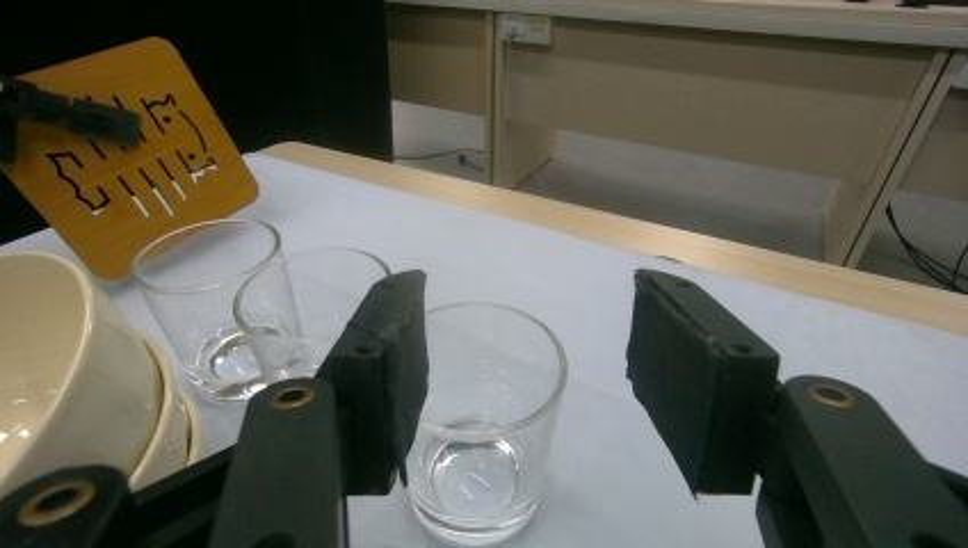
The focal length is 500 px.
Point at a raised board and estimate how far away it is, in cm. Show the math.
Pixel: (122, 154)
Edges: (31, 199), (207, 98)
Size in the image = sqrt((207 - 31)^2 + (199 - 98)^2) = 203 px
Physical size ≈ 13.9 cm
Distance from the camera = focal length * physical size / size in the image = 500 * 13.9 / 203 = 34.2 cm
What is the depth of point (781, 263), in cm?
44.5
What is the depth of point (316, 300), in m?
0.269
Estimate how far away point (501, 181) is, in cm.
198.7
